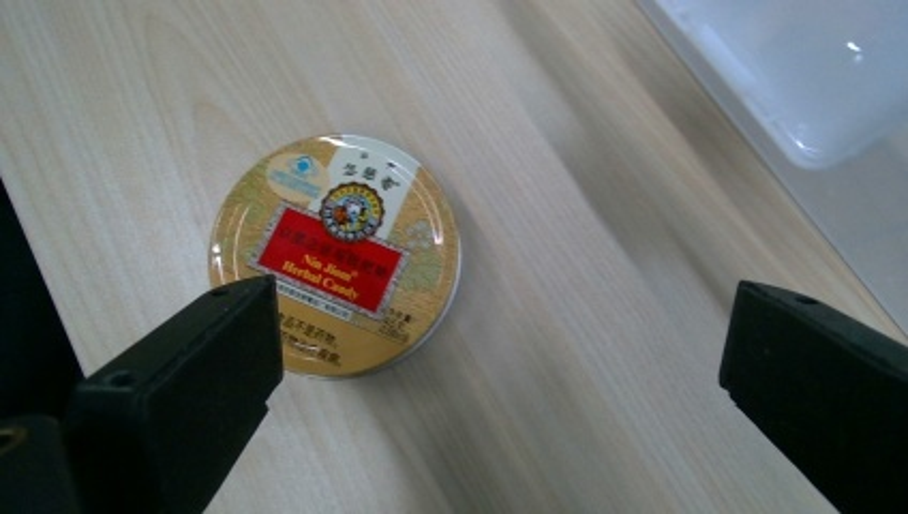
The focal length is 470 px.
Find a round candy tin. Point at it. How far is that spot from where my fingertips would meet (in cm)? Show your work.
Where the fingertips would meet: pixel (489, 292), depth ≈ 11.2 cm
Round candy tin: pixel (335, 219), depth ≈ 13.3 cm
Ahead = object depth − fingertip depth = 13.3 − 11.2 = 2.1 cm
Right of the fingertips ≈ -4.2 cm
Down from the fingertips ≈ -1.9 cm
Distance = √(ahead² + right² + down²) = √(2.1² + (-4.2)² + (-1.9)²) = 5.1 cm
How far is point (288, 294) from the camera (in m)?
0.127
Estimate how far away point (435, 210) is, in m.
0.133
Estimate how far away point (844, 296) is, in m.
0.151
